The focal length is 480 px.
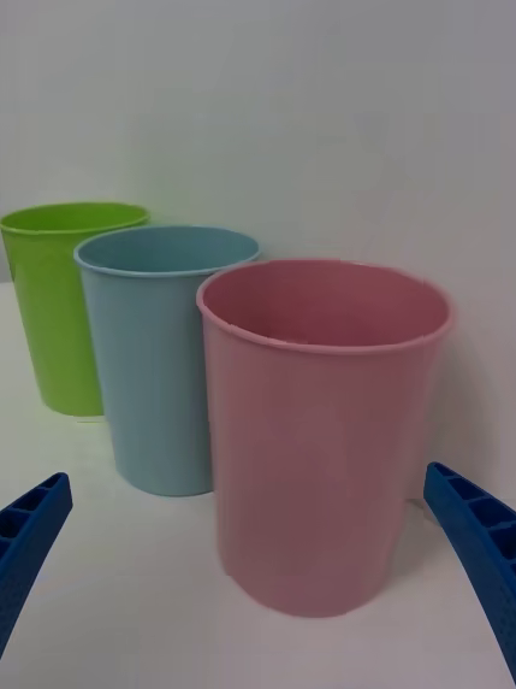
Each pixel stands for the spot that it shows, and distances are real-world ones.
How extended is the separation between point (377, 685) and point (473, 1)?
433 mm

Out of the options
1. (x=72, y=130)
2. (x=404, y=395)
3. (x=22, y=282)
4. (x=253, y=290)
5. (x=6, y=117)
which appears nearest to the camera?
(x=404, y=395)

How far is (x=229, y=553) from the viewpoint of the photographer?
0.361 metres

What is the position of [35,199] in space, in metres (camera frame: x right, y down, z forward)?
(-0.379, -0.247, 0.793)

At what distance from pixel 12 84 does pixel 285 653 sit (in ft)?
2.760

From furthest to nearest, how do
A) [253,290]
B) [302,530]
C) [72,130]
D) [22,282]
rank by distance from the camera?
[72,130] > [22,282] > [253,290] > [302,530]

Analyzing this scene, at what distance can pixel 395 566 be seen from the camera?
1.248 ft

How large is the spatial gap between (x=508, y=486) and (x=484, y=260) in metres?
0.180

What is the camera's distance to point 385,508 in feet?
1.010

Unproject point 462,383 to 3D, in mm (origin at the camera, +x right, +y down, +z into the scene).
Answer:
(161, 31, 375)

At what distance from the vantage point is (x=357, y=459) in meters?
0.277

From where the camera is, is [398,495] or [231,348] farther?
[398,495]

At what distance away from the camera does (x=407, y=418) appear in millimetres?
276

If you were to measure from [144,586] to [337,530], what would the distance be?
16.2 cm

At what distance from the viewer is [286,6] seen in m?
0.377

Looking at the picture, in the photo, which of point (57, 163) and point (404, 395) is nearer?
point (404, 395)

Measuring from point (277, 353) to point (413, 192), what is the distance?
0.192 meters

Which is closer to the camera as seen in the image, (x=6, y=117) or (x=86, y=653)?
(x=86, y=653)

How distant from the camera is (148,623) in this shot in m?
0.331

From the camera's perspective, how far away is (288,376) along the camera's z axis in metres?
0.250

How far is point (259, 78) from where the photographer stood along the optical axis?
415 mm

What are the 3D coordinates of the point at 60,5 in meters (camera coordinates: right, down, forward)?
(-0.245, -0.421, 0.577)

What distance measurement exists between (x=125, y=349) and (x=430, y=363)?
230mm
